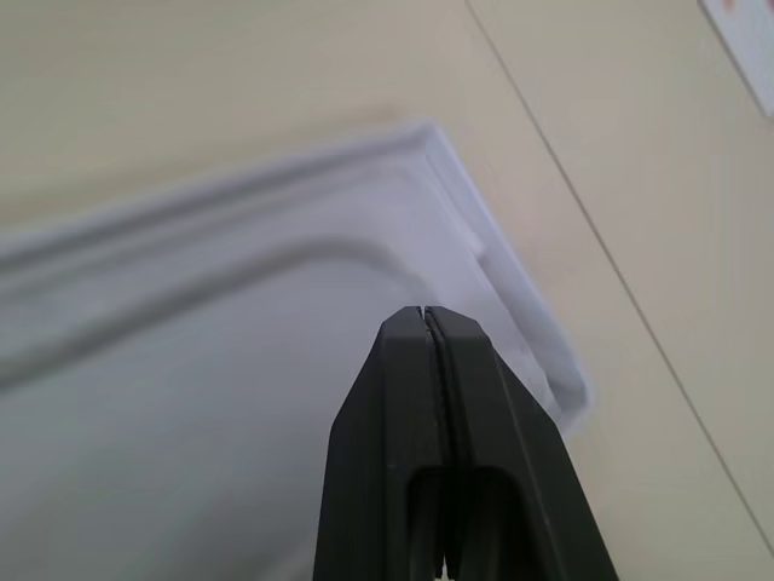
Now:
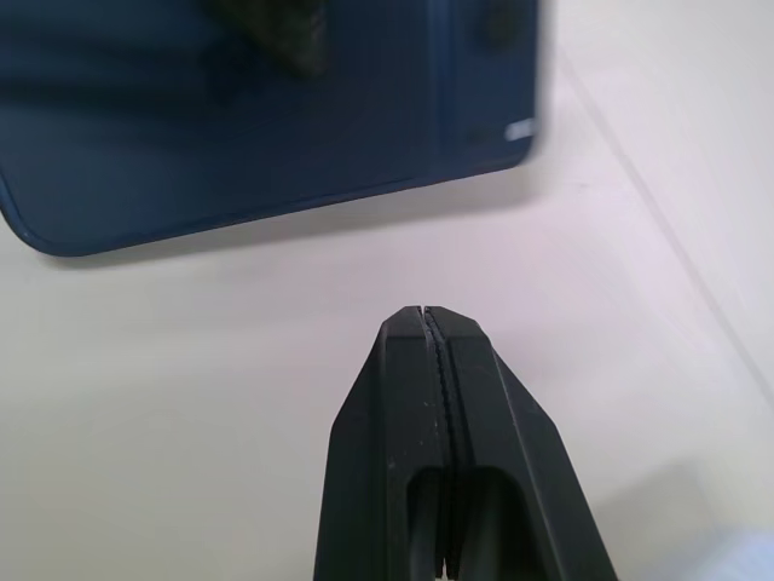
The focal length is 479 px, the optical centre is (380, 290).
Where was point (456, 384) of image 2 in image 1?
on the gripper
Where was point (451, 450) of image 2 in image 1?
on the gripper
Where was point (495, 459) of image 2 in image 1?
on the gripper
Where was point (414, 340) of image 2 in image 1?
on the gripper
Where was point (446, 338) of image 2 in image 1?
on the gripper
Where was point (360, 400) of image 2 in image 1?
on the gripper
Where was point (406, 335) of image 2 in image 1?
on the gripper
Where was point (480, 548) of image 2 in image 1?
on the gripper
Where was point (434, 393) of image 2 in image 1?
on the gripper
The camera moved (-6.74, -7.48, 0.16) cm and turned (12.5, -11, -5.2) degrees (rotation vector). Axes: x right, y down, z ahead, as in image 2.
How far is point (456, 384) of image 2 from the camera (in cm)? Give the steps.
Match in image 1: it moves with the camera, so can't triangulate
Depth ≈ 6.8 cm
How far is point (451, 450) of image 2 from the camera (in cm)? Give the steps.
Match in image 1: it moves with the camera, so can't triangulate
Depth ≈ 6.1 cm
